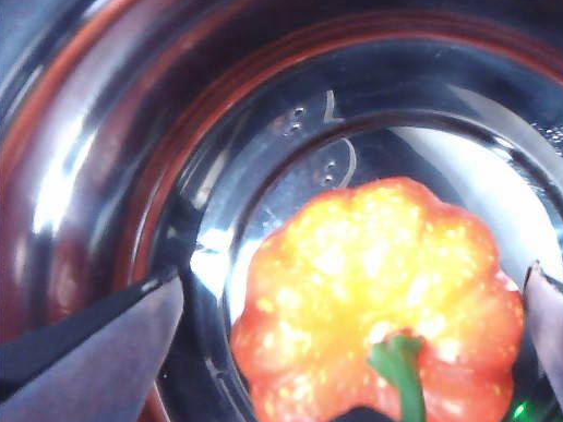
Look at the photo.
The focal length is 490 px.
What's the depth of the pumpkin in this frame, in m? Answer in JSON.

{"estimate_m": 0.12}

